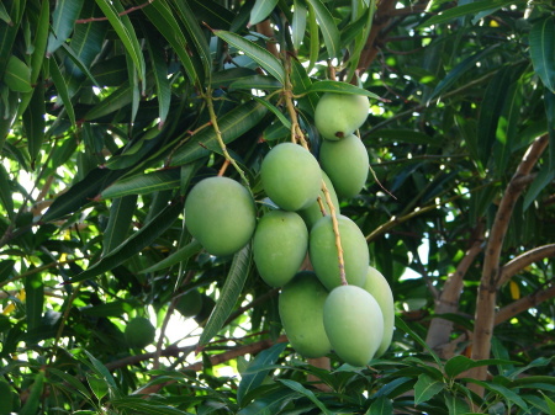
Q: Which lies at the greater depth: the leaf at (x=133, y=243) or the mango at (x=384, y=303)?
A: leaf
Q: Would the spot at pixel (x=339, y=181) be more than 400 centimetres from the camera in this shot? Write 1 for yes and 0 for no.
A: 0
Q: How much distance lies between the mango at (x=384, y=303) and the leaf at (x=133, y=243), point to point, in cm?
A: 45
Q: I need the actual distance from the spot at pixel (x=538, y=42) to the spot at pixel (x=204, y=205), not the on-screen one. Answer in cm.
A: 97
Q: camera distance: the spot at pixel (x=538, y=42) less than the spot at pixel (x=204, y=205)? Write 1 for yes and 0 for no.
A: 0
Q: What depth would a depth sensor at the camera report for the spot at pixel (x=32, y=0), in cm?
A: 198
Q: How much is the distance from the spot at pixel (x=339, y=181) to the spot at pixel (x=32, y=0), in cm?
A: 51
